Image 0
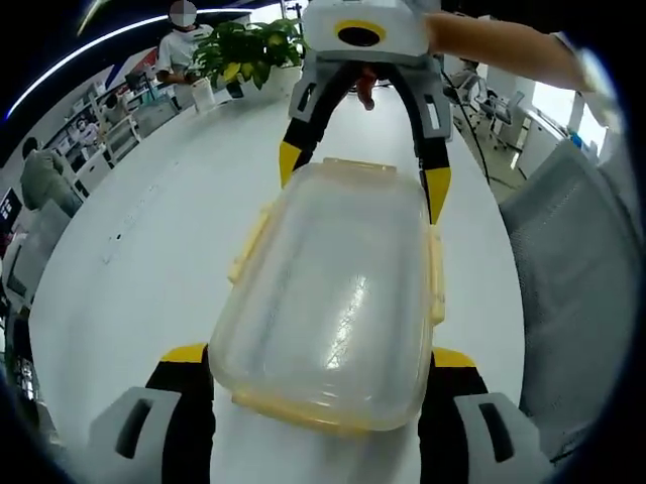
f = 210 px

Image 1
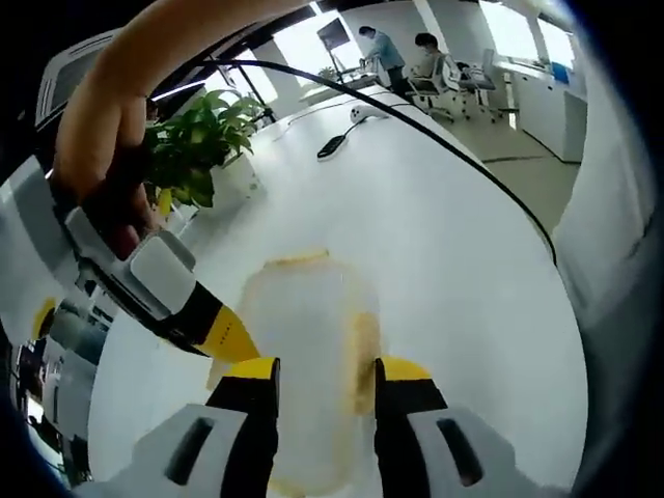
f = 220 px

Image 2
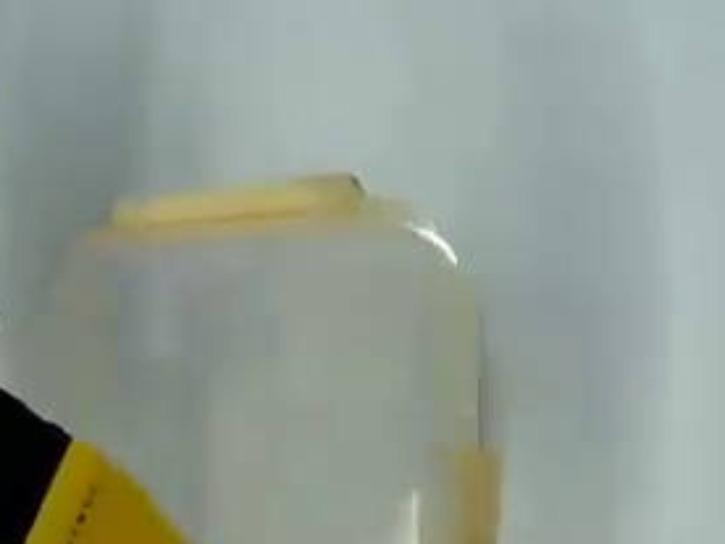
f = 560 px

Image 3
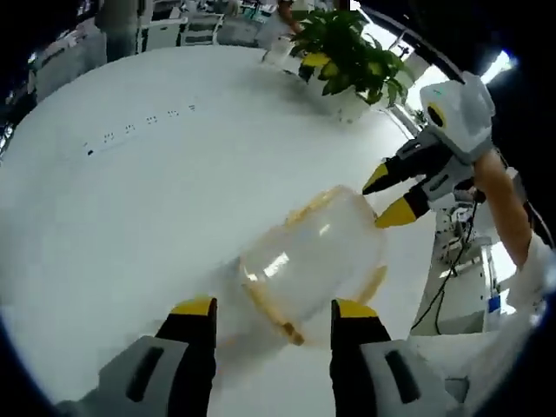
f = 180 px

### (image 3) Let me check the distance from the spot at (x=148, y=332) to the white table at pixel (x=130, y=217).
It comes to 0.132 meters.

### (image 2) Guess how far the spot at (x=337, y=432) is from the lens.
0.180 meters from the camera.

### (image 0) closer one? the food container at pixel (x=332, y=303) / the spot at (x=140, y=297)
That's the food container at pixel (x=332, y=303).

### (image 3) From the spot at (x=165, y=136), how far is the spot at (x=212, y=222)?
My estimate is 0.169 meters.

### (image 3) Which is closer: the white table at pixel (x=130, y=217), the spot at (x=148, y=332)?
The spot at (x=148, y=332) is nearer the lens.

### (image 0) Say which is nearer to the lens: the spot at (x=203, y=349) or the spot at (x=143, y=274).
Looks like the spot at (x=203, y=349).

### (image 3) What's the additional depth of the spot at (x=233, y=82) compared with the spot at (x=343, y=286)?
That's about 0.150 meters.

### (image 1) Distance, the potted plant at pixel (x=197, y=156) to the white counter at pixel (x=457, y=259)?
About 0.491 meters.

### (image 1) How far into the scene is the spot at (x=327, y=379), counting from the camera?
Somewhere near 0.177 meters.

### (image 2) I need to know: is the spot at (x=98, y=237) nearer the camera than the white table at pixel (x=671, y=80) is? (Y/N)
N

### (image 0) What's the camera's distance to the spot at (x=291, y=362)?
Looks like 0.080 meters.

